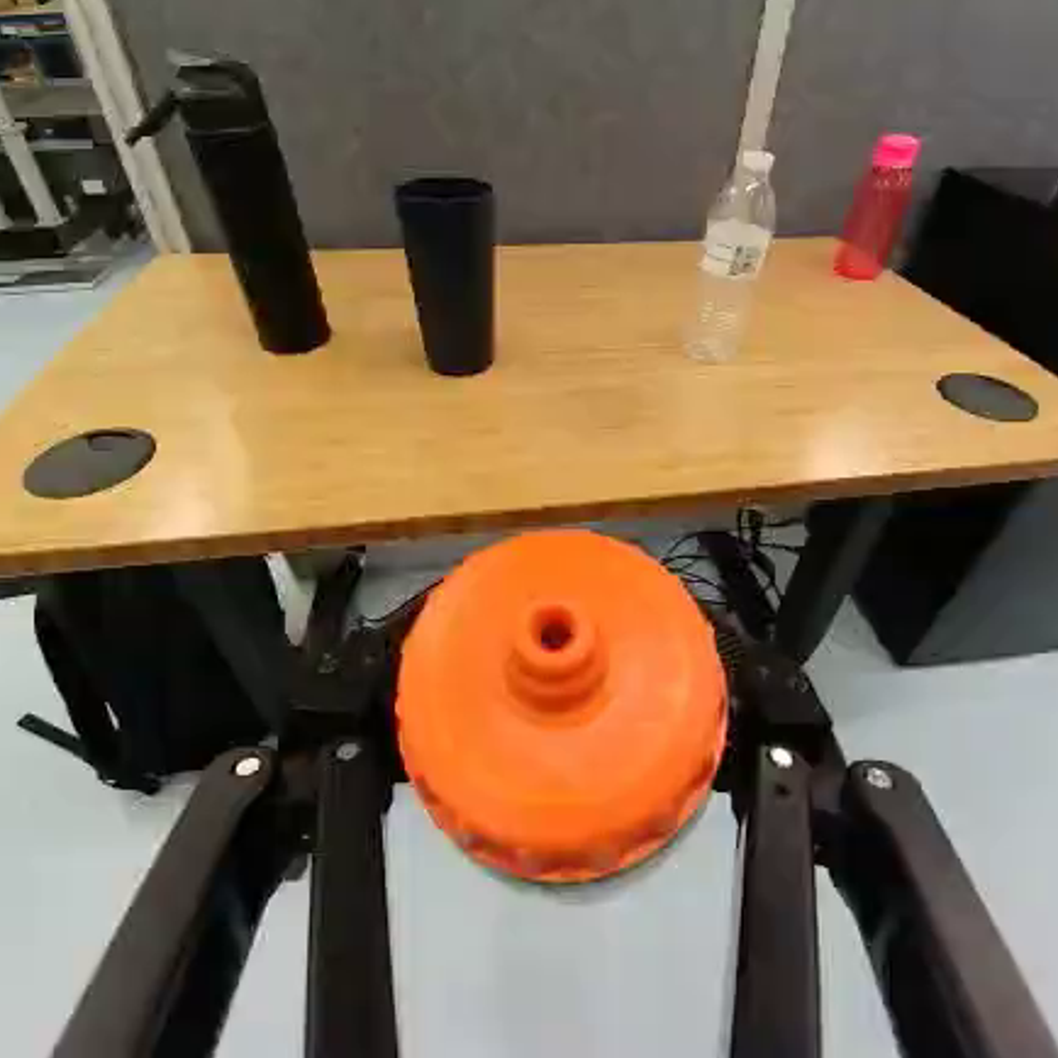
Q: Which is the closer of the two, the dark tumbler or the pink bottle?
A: the dark tumbler
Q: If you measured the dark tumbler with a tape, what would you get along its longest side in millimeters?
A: 184 millimeters
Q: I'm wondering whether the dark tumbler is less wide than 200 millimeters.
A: yes
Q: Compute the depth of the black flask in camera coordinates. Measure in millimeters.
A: 523 millimeters
